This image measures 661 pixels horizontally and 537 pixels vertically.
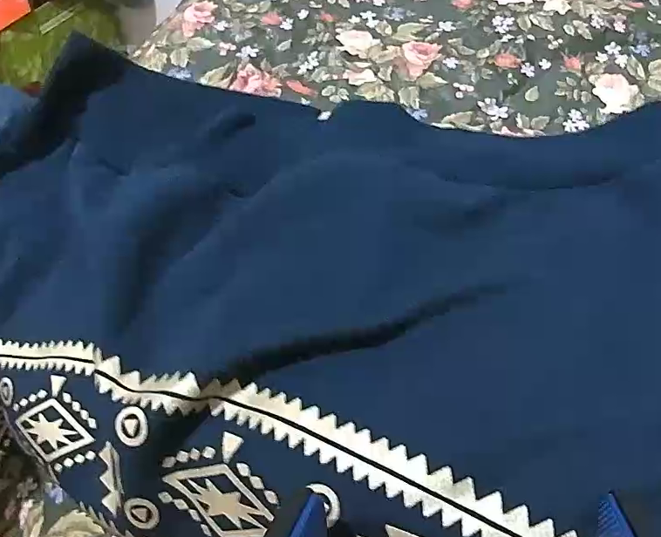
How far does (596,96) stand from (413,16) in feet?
0.732

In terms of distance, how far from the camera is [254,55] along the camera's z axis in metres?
0.516

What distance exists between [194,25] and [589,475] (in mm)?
586

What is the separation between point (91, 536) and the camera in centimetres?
21.1

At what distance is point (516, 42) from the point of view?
0.472m

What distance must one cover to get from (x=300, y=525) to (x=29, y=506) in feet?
0.719

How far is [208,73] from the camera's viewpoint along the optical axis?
52.0cm

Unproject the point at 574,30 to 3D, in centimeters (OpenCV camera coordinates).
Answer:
(22.2, -24.8, 46.0)

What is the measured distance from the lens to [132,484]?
0.515 ft

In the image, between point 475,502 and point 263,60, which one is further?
point 263,60

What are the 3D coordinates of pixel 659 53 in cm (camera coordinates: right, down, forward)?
(30.6, -23.2, 43.5)

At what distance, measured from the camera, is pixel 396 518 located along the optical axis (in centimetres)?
11.9

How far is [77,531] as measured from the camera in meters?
0.215

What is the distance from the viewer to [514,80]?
1.508 ft

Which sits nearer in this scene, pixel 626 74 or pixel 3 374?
pixel 3 374

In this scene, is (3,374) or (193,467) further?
(3,374)

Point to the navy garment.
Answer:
(473, 262)

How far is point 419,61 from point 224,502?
45.8 cm
